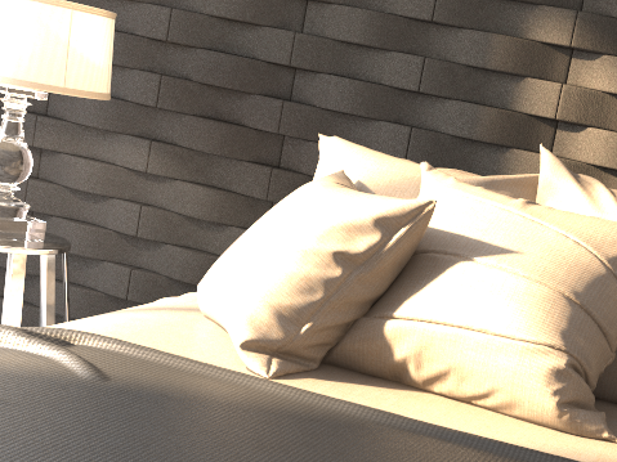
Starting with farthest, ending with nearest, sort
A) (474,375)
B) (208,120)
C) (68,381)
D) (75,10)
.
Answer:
(208,120) → (75,10) → (474,375) → (68,381)

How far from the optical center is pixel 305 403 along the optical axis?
75.1 inches

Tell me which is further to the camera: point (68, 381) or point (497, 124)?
point (497, 124)

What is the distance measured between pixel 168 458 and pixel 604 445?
2.78ft

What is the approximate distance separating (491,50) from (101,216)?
134 cm

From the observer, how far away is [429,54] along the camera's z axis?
324 cm

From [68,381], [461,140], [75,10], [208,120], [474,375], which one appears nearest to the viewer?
[68,381]

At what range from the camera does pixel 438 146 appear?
321 cm

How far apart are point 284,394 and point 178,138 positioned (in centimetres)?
174

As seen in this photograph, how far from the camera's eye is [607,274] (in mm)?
2154

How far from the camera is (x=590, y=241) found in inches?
86.3

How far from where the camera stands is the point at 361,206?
2208mm

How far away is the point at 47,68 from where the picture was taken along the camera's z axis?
116 inches

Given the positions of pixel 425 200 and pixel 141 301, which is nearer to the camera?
pixel 425 200

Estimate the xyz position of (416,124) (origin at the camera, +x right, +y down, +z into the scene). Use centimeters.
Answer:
(31, -31, 327)

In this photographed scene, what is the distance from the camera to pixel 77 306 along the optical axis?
368 cm

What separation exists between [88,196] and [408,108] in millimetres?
1079

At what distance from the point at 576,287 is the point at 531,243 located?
129 mm

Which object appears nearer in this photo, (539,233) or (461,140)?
(539,233)

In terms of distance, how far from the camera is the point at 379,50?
10.8 feet

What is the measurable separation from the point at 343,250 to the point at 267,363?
258 mm

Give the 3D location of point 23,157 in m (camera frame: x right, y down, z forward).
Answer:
(-0.74, -0.19, 3.14)

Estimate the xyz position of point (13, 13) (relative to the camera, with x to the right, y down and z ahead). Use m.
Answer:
(-0.70, -0.52, 2.92)
